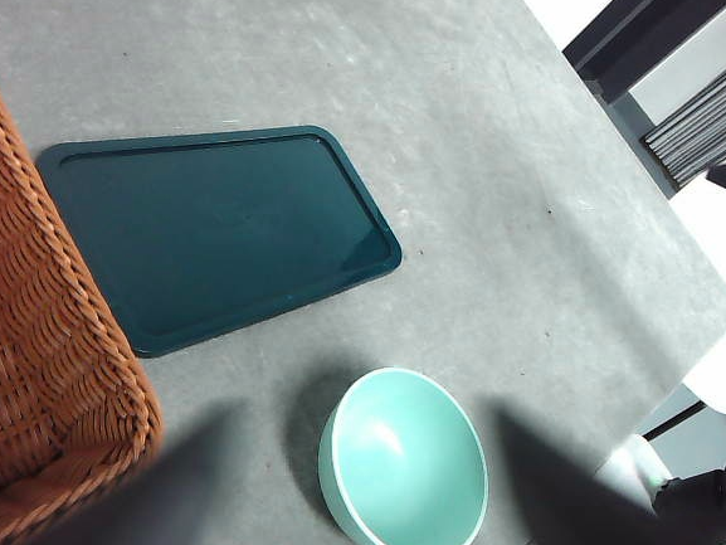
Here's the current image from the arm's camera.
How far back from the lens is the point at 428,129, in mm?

662mm.

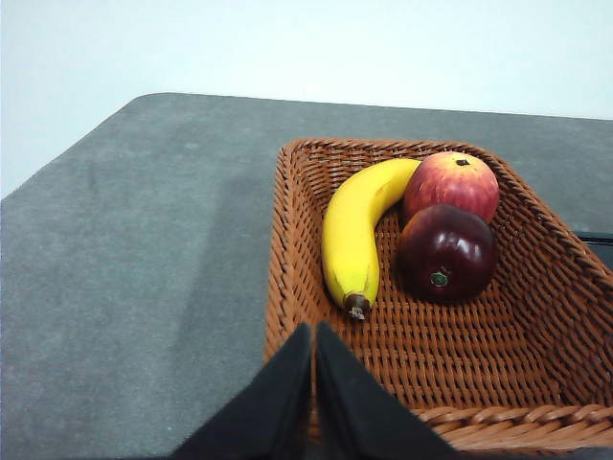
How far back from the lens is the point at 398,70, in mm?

666mm.

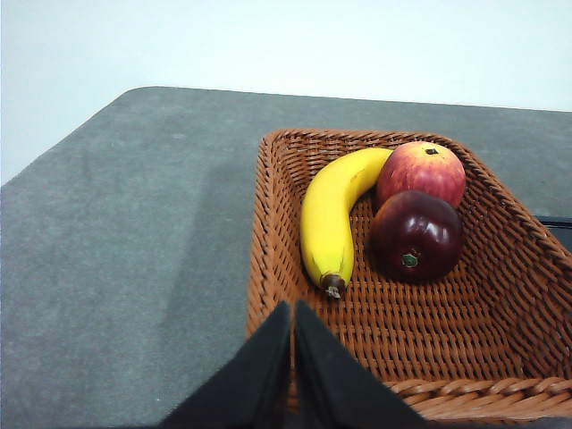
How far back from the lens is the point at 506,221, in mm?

292mm.

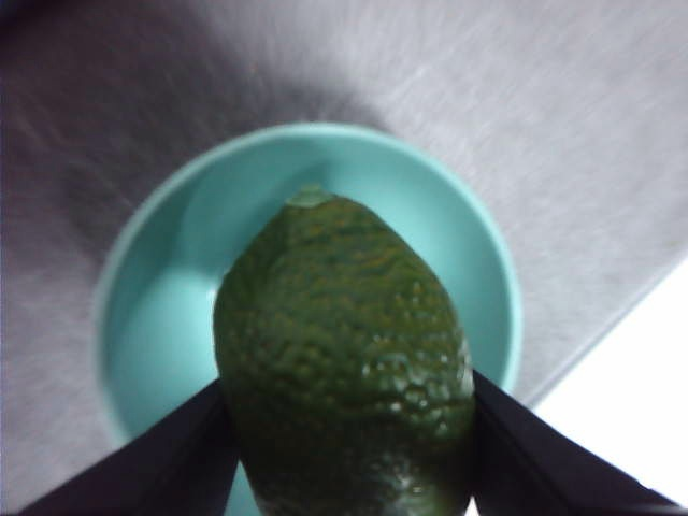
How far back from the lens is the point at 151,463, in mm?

78mm.

